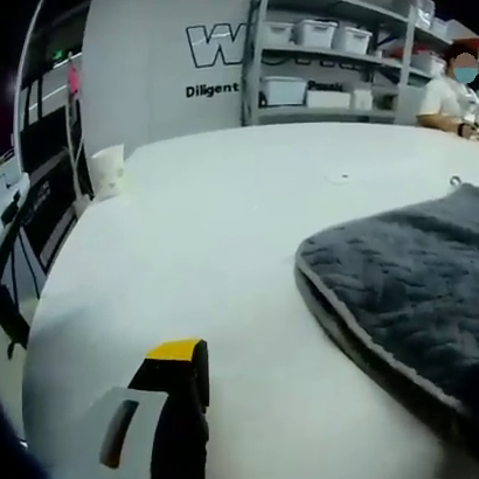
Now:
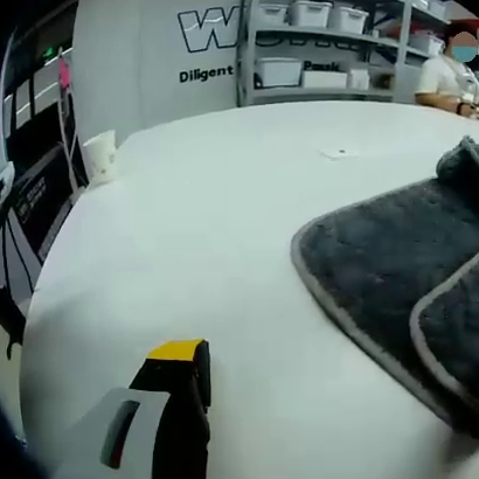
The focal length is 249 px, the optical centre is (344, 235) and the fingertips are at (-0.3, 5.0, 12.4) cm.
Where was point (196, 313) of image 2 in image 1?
[199, 324]
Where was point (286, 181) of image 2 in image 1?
[290, 201]
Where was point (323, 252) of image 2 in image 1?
[324, 264]
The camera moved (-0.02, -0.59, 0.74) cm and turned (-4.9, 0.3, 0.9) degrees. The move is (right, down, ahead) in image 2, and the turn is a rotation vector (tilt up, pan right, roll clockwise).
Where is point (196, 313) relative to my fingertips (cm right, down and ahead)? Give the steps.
Same point in image 1: (199, 324)
Lens distortion: too large to triangulate
Estimated depth ≈ 13.8 cm
Right of the camera ≈ -9.8 cm
Down from the camera ≈ 5.2 cm
From the fingertips = (right, down, depth) - fingertips = (-9.8, 5.2, 13.8) - (-0.3, 5.0, 12.4) = (-9.5, 0.2, 1.4) cm
If I closed now, would that point be between the fingertips? no
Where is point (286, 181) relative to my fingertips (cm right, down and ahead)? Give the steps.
Same point in image 1: (290, 201)
Lens distortion: small
With the camera's turn undone = (290, 201) rotated by (4.9, -0.3, -0.9) degrees = (287, 180)
Shift in x = 287 - 286 = 1 px, too small to triangulate
Estimated depth ≈ 29.1 cm
Right of the camera ≈ -7.0 cm
Down from the camera ≈ -6.5 cm
From the fingertips = (right, down, depth) - fingertips = (-7.0, -6.5, 29.1) - (-0.3, 5.0, 12.4) = (-6.7, -11.5, 16.7) cm
If I closed now, would that point be between the fingertips? no
